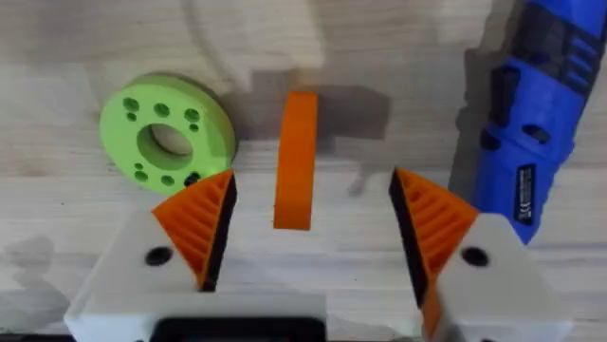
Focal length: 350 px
Question: What's the camera depth reading for the point at column 348, row 175? [cm]
Answer: 26.9

Question: Quick one: the point at column 218, row 290 or the point at column 505, row 189, which is farther out from the camera?
Answer: point at column 218, row 290

Question: Is the distance from the camera to the point at column 580, row 180 smaller than the distance from the camera to the point at column 289, row 215? True or false?
Answer: false

Question: What depth does the camera see the point at column 358, row 312 at? [cm]
Answer: 37.4

Question: What's the distance from my viewpoint to the point at column 457, row 87? [cm]
Answer: 22.5

Question: need distance the point at column 348, row 175 to the point at column 457, row 87
[cm]
Answer: 9.8

